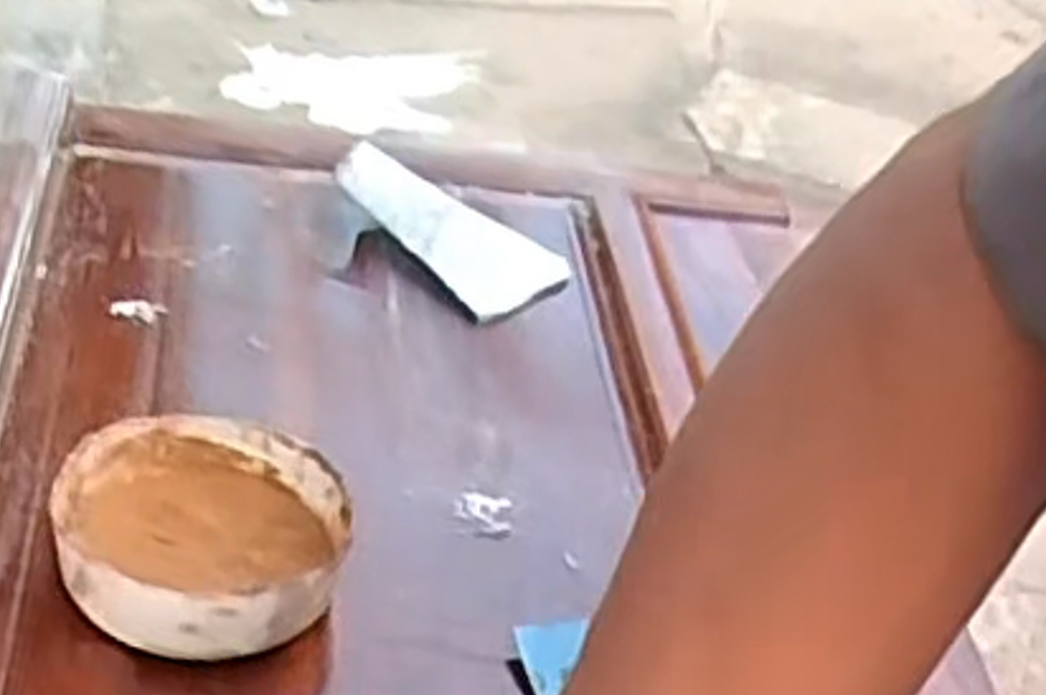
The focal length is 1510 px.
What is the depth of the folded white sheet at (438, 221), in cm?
73.6
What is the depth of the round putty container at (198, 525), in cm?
53.5
